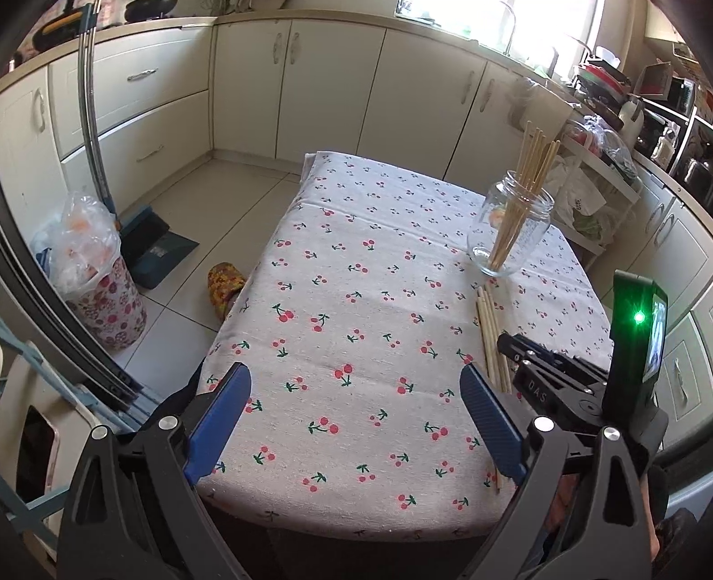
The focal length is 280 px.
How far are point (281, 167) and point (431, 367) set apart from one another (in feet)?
4.029

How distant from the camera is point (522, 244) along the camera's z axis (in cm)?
27.9

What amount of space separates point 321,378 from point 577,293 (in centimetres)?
42.2

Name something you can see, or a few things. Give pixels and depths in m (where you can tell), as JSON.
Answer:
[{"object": "dark dustpan", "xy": [153, 249], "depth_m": 0.685}, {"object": "white cherry-print cloth", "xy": [356, 284], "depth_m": 0.258}, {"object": "floral bin", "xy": [102, 302]}]

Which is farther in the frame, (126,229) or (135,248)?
(135,248)

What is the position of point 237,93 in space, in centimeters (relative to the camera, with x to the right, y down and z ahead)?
(-52.8, -87.6, 91.9)

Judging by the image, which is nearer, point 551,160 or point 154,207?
point 551,160

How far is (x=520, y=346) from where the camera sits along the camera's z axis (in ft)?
0.671

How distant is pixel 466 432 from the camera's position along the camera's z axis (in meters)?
0.180

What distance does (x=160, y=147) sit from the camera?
80.5 cm

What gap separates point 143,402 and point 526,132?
2.821 feet

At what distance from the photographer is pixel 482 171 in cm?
95.7

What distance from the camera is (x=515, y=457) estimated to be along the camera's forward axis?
61 mm

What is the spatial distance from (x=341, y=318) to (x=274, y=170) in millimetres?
1205

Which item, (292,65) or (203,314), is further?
(292,65)

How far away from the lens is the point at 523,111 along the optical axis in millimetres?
672

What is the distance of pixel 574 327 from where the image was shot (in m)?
0.293

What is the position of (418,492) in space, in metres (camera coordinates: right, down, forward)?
(0.041, 0.133, 0.143)
